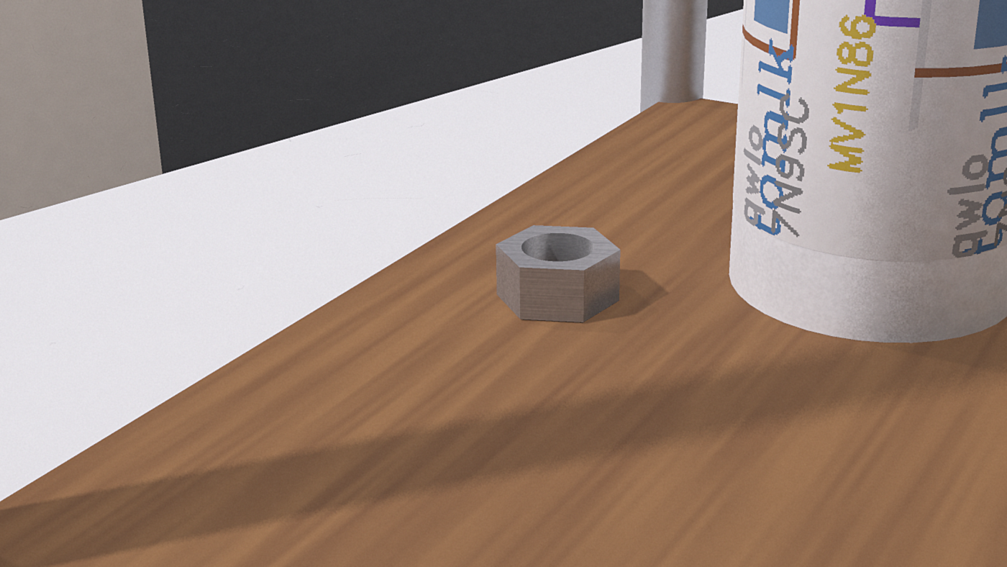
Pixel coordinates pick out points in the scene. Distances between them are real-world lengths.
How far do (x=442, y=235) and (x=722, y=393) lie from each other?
81mm

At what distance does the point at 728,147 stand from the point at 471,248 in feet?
0.269

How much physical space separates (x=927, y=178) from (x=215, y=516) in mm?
122

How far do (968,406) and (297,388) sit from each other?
105 mm

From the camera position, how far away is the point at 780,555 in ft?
0.619

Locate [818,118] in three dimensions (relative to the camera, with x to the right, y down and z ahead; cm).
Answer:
(5.1, -2.7, 23.3)

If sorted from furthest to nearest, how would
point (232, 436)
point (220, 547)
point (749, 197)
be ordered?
point (749, 197) → point (232, 436) → point (220, 547)

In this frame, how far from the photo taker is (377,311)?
25.8 cm

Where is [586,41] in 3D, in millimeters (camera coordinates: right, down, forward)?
(214, -624, 3730)

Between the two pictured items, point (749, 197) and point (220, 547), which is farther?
point (749, 197)

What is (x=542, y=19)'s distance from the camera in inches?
155.38

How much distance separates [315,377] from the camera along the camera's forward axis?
23.5 cm

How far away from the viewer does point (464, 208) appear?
1.133 feet

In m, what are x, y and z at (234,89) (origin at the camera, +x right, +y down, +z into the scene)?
(-0.629, -0.453, 3.381)

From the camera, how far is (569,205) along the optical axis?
30.3 centimetres

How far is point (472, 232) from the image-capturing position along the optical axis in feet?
0.954

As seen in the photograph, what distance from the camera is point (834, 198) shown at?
23.7cm

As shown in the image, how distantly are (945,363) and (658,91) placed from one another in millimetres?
148

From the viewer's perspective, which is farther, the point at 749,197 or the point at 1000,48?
the point at 749,197

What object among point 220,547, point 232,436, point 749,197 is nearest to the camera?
point 220,547

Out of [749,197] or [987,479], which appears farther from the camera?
[749,197]

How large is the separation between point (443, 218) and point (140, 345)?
0.280 feet

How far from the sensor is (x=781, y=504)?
0.655 feet
